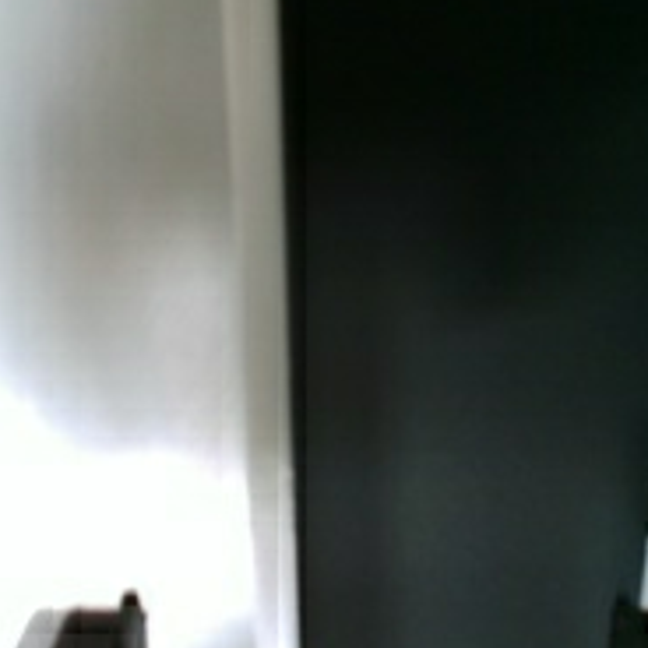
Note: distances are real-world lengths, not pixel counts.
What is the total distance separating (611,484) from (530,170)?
0.047 m

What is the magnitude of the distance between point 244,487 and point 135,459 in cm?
2.1

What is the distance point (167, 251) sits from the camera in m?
0.102

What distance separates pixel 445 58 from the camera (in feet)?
0.338

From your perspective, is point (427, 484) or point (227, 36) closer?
point (227, 36)

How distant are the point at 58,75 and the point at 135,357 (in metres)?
0.030

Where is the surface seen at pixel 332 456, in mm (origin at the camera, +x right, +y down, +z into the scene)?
(2, 15, 114)

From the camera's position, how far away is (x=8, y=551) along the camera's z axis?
11.0 cm

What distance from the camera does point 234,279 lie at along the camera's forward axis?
0.344 ft

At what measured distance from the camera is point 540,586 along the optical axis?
12.6 cm

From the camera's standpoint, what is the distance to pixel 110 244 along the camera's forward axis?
10.1cm

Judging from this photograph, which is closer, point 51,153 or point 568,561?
point 51,153

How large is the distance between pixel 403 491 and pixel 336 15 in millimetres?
56

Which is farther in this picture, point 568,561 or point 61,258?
point 568,561

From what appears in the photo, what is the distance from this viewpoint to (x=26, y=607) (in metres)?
0.112

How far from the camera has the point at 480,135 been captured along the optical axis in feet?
0.349

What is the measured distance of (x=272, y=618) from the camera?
119 millimetres

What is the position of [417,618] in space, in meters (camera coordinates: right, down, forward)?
(0.021, 0.037, 0.124)

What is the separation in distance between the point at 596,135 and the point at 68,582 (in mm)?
116

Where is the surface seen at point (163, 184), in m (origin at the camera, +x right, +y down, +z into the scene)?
(-0.028, -0.014, 0.100)

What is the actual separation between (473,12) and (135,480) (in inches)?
3.21
